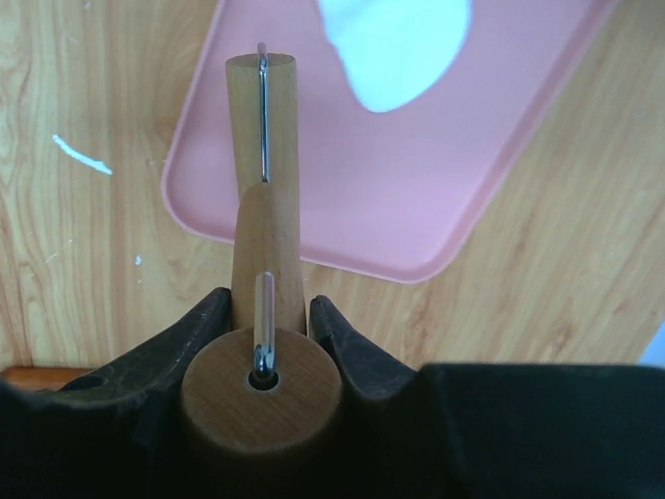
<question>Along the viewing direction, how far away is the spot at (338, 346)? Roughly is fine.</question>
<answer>Roughly 0.10 m.</answer>
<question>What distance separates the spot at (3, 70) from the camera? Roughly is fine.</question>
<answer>Roughly 0.19 m.</answer>
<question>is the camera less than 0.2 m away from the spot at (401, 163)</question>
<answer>No</answer>
